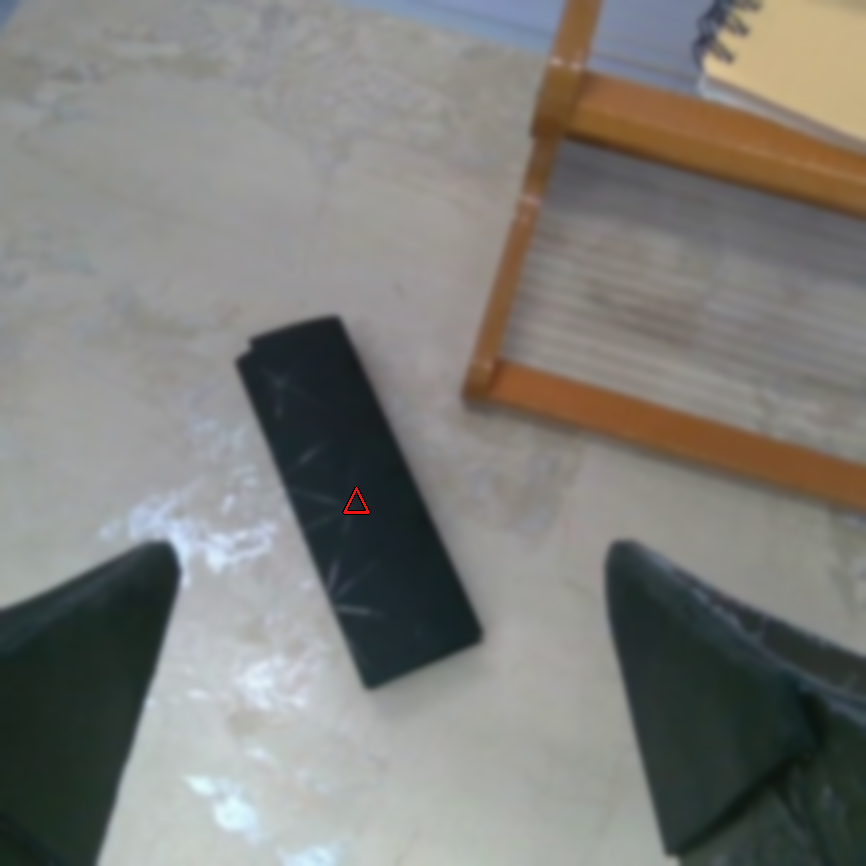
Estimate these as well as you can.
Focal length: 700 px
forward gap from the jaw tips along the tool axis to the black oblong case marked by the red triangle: 10 cm.
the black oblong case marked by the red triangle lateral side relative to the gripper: Left.
